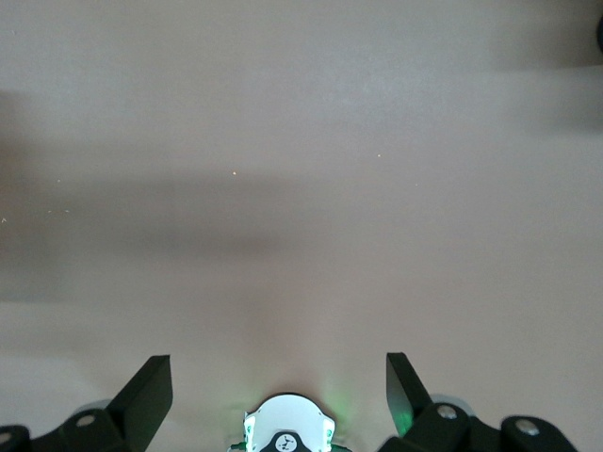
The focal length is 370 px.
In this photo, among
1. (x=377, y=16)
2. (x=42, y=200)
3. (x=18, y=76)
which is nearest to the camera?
(x=377, y=16)

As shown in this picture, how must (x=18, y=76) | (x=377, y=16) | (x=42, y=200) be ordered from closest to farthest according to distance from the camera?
(x=377, y=16), (x=18, y=76), (x=42, y=200)

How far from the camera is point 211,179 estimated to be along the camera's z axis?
63.3 centimetres

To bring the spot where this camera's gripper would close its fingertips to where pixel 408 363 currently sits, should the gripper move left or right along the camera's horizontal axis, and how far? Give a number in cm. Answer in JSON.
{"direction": "right", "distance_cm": 5.0}

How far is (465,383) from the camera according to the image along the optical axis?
732 millimetres

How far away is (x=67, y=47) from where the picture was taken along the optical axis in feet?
1.90

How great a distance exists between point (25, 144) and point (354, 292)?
63.8 cm

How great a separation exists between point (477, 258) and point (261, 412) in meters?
0.52

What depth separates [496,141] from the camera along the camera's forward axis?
1.960ft

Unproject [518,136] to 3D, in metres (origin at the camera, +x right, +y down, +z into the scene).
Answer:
(0.352, -0.150, 0.594)

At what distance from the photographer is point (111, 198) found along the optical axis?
648mm

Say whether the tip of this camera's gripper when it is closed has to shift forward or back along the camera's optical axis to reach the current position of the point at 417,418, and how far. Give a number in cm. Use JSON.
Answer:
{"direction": "back", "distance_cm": 5.3}

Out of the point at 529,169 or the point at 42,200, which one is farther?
the point at 42,200

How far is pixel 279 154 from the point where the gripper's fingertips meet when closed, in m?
0.49

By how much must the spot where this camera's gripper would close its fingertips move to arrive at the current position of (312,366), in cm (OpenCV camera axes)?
(2.8, 22.1, 56.9)

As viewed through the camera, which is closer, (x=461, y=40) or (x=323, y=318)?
(x=461, y=40)

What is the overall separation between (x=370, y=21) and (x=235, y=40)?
0.696 feet

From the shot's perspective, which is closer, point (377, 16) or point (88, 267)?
point (377, 16)

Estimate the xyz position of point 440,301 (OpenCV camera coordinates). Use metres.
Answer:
(0.256, 0.140, 0.683)

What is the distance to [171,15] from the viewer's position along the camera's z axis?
0.56 m

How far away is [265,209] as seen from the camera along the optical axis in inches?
25.36

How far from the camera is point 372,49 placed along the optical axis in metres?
0.56

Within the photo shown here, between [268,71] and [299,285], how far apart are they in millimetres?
377

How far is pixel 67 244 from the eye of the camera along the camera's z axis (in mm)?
676

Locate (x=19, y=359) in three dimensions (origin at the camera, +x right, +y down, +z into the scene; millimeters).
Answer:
(-593, 275, 753)

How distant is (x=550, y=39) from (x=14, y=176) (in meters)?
0.92

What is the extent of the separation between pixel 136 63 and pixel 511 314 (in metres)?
0.80
